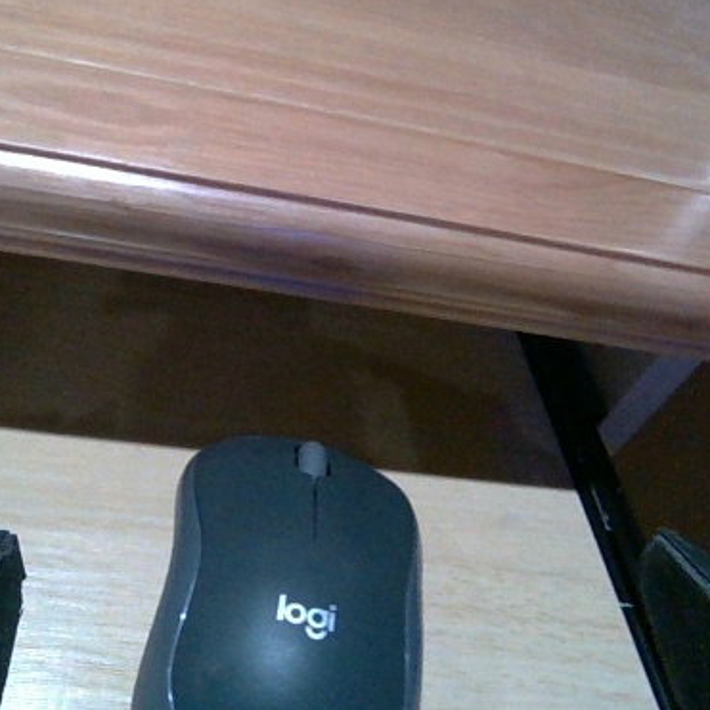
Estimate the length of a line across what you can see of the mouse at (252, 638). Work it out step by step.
Physical size ≈ 5.3 cm
Opposite edges: (152, 631), (421, 652)
Size in pixels = √((421 - 152)² + (652 - 631)²) = 270 px
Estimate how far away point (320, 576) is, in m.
0.148
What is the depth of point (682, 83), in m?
0.298
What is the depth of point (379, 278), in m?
0.177
